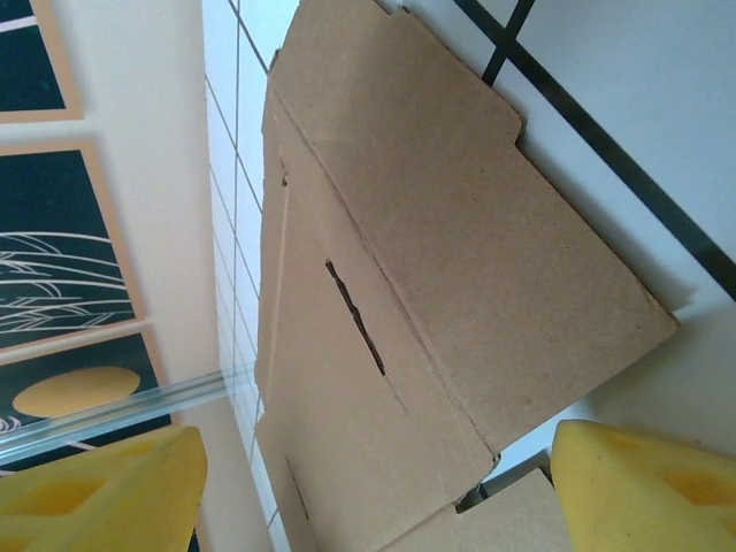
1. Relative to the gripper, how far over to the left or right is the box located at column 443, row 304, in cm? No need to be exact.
right by 2 cm
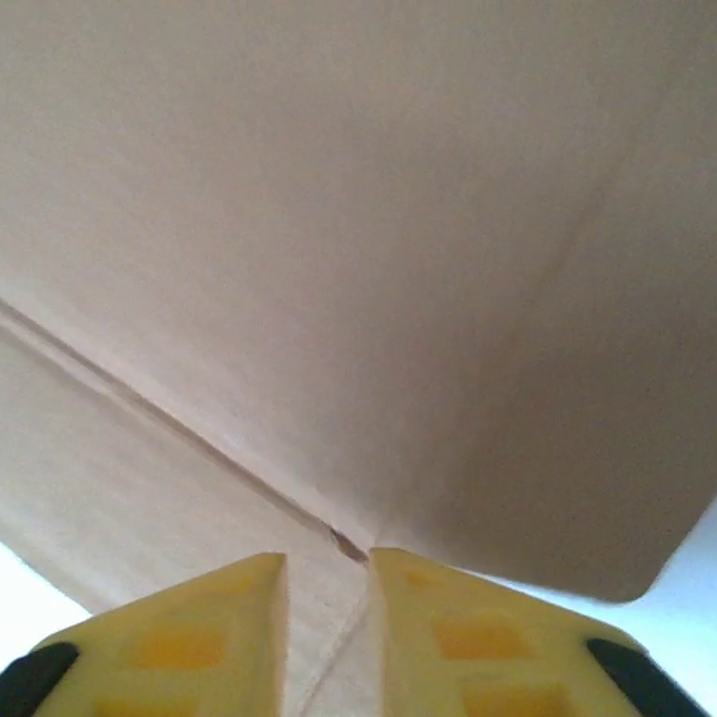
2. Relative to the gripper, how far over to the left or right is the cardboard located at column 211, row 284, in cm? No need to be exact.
left by 3 cm
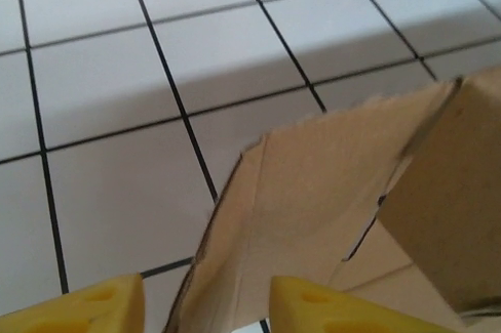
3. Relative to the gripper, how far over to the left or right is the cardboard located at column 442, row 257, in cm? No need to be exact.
right by 7 cm
